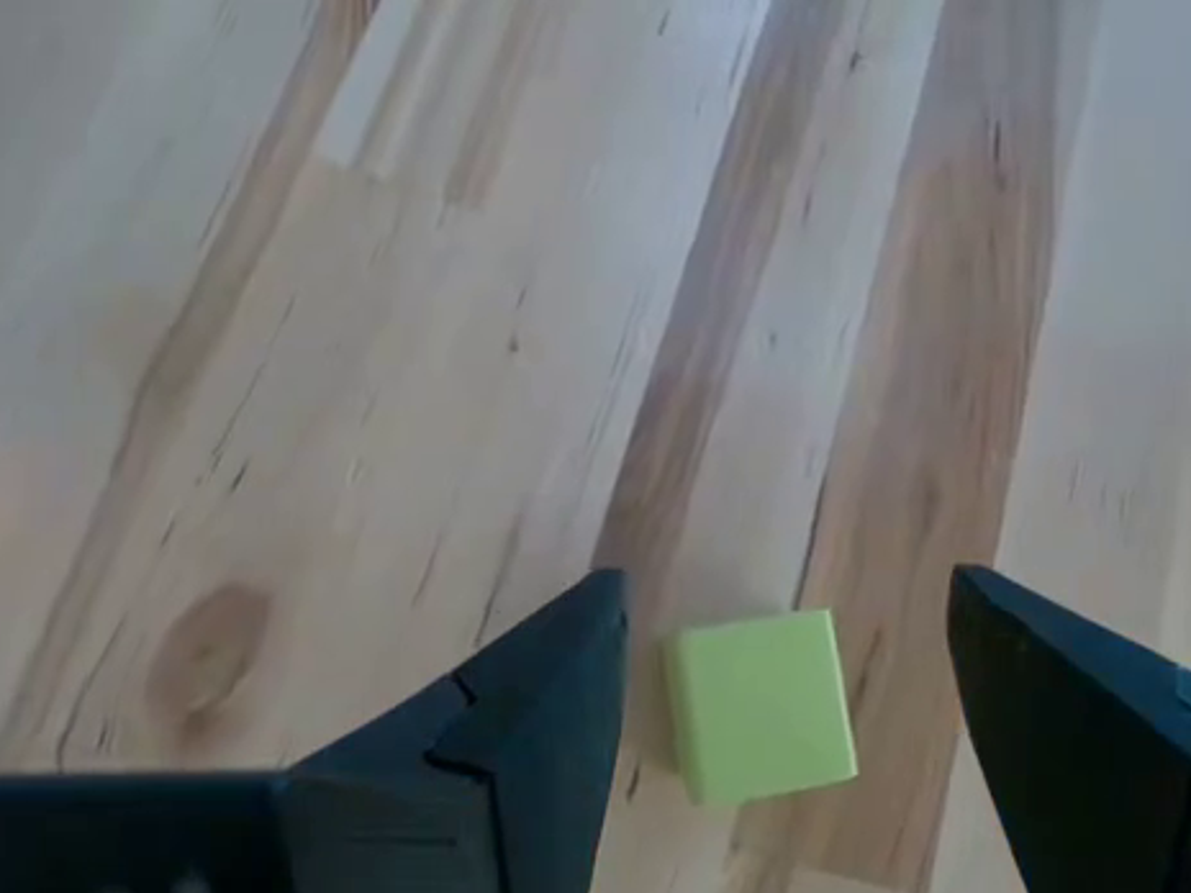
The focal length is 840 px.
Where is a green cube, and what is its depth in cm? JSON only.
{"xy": [758, 686], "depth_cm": 14.9}
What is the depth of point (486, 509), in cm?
17.7
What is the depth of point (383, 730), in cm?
6.5
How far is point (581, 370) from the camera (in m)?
0.186
